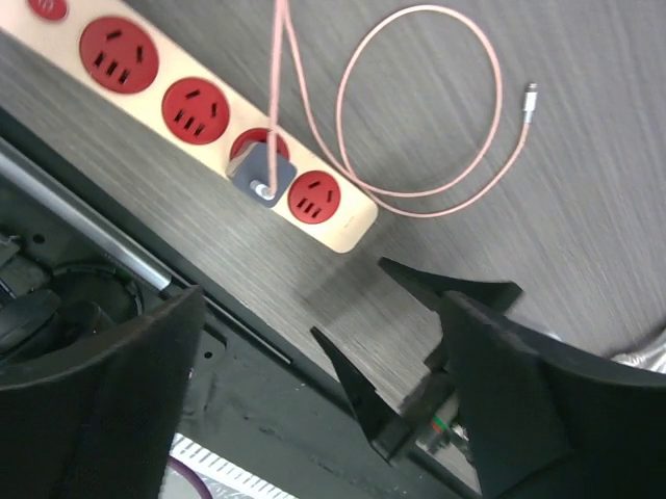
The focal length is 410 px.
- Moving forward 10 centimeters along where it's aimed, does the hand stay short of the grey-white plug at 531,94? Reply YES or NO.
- YES.
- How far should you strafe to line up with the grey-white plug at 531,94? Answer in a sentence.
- Measured sideways from the fingers, the position of the grey-white plug at 531,94 is 16.3 centimeters to the right.
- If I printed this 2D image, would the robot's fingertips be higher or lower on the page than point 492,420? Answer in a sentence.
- The robot's fingertips are higher in the 2D image.
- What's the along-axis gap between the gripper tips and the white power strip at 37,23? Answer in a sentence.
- Along where the gripper points, the separation between its tips and the white power strip at 37,23 is 12.8 centimeters.
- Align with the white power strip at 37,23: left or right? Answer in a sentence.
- From the hand's current position, the white power strip at 37,23 is to the left.
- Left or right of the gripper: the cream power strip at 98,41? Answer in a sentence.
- In the photo, the cream power strip at 98,41 is found to the left of the gripper.
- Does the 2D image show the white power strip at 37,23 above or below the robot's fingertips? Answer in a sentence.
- In the 2D image, the white power strip at 37,23 is above the robot's fingertips.
